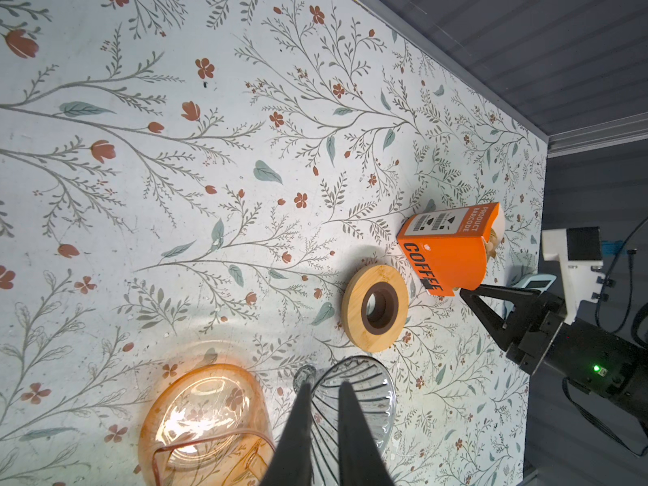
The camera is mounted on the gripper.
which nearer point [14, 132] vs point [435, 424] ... Point [14, 132].
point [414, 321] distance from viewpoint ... 15.8 inches.
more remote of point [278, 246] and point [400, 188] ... Point [400, 188].
